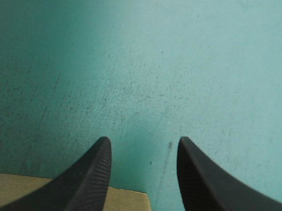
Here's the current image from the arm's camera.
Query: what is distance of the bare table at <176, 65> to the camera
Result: 33.8 cm
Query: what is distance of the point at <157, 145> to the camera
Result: 31.8 cm
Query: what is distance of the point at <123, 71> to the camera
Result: 33.5 cm
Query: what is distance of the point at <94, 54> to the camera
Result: 33.9 cm
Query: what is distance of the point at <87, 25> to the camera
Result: 34.6 cm
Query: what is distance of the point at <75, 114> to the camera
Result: 32.4 cm
